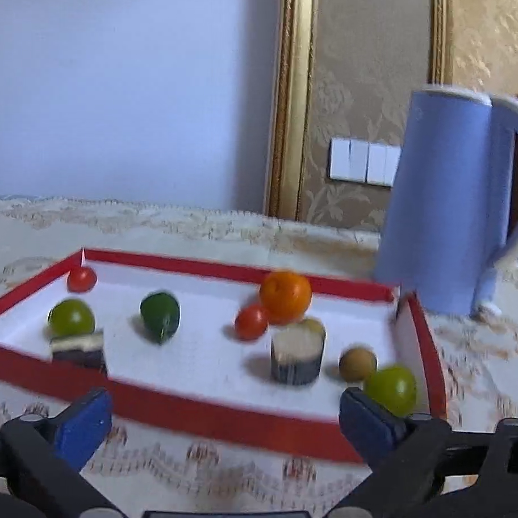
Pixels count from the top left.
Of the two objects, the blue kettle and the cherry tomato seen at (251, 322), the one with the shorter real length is the cherry tomato.
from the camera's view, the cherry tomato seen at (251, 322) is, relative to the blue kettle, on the left.
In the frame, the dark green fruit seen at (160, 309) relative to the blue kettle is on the left.
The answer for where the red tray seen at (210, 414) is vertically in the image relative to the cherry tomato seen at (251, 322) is down.
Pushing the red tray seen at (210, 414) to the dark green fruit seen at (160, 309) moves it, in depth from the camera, farther
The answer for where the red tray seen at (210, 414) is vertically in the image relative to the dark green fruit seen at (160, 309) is down.
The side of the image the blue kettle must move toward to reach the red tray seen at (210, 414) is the left.
